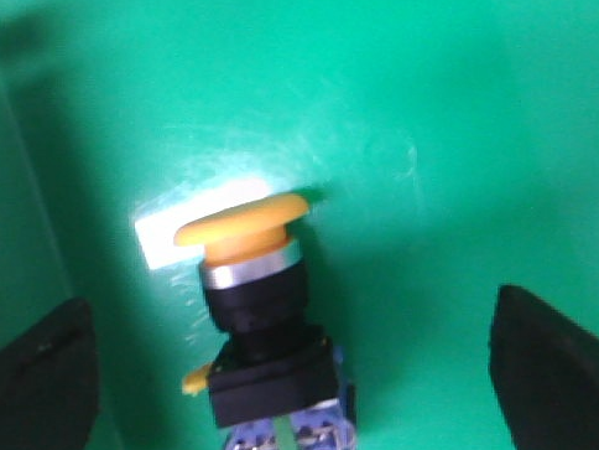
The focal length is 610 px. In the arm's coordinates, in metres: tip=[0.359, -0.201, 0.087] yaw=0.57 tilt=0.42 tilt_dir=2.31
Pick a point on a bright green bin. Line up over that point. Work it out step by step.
Bright green bin: pixel (457, 66)
Where the gripper would land: (320, 287)
Error right in the image ≈ 0.044 m
Error up in the image ≈ 0.068 m
Image right, in the arm's axes = (cos(yaw), sin(yaw)) = (cos(0.57), sin(0.57)) = (0.842, 0.540)
Image up, in the arm's axes = (-sin(yaw), cos(yaw)) = (-0.540, 0.842)
Move = error right · image right + error up · image up = 0.044 · (0.842, 0.540) + 0.068 · (-0.540, 0.842) = (0.000, 0.081) m
Target = tip + move = (0.359, -0.201) + (0.000, 0.081) = (0.359, -0.120) m
Length of the move = √(0.000² + 0.081²) = 0.081 m
Lined up already (within 0.02 m)? 0.081 ≥ 0.02, so no
